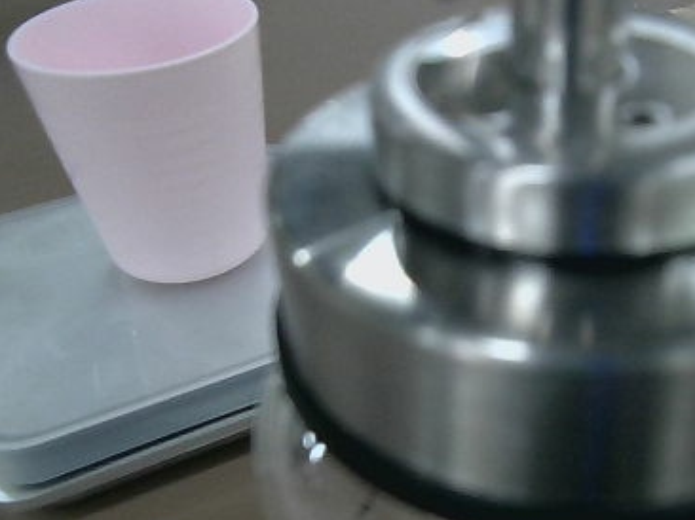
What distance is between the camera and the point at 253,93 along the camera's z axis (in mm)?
294

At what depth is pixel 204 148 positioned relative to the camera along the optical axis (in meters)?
0.284

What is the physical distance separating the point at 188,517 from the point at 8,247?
0.453ft

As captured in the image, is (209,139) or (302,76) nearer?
(209,139)

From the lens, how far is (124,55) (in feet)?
1.066

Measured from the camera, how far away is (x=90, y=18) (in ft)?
1.037

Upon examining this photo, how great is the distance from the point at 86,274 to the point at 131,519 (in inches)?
3.73

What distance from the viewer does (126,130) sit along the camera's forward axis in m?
0.271

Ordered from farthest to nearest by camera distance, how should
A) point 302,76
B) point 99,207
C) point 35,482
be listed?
1. point 302,76
2. point 99,207
3. point 35,482

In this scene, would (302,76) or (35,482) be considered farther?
(302,76)

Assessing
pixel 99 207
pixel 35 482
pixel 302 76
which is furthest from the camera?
pixel 302 76

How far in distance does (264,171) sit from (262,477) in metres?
0.106

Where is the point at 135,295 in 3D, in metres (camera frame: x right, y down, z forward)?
(-0.073, 0.013, 0.318)

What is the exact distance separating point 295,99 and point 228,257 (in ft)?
0.744

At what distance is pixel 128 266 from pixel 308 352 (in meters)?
0.070

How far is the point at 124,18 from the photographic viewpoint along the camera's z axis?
1.051 ft

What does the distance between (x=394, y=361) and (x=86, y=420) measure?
0.094 meters

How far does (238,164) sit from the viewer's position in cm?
29.7

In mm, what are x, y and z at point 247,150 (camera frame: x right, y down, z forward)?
(-32, -36, 299)

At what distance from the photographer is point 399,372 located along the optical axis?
281mm

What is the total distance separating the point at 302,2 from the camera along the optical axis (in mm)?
648

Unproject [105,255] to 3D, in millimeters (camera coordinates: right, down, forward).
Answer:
(-90, -1, 343)
